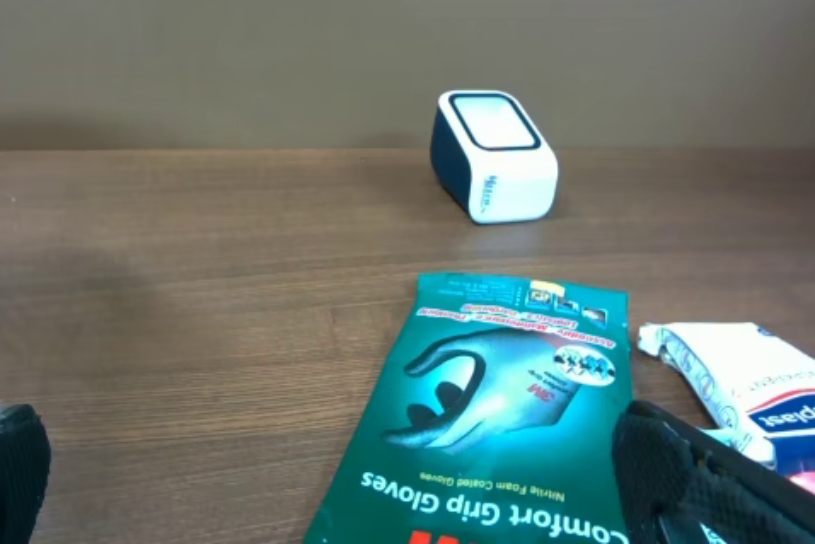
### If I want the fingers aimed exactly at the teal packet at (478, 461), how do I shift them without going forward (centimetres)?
right: 6.9cm, then down: 14.1cm

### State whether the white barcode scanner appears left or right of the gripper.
right

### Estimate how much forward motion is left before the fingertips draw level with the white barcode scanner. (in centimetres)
39.8cm

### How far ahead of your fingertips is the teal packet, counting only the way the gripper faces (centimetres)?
12.1cm

